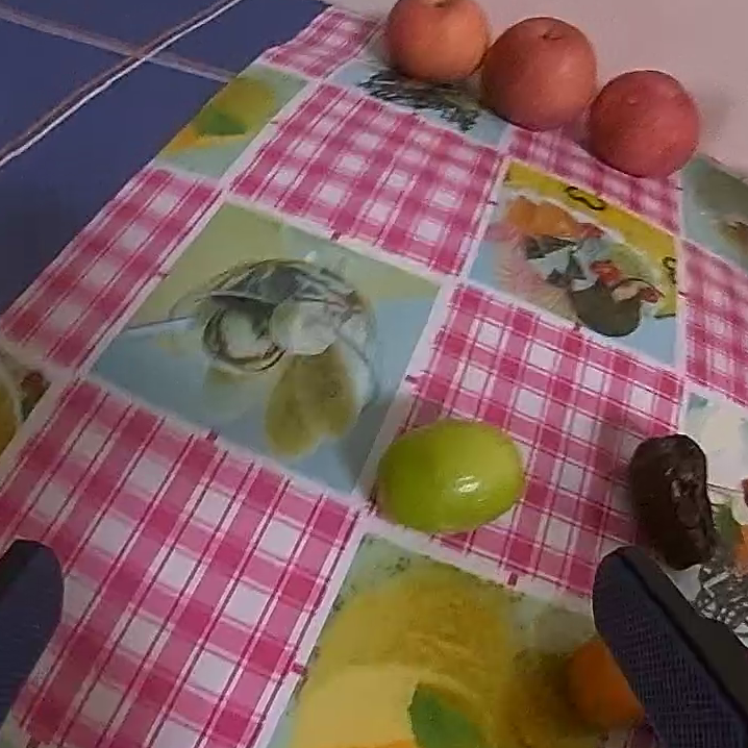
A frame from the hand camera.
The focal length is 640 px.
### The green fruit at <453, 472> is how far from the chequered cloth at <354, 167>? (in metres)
0.186 m.

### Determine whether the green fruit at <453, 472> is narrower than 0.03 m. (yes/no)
No.

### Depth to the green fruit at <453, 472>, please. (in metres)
0.199 m.

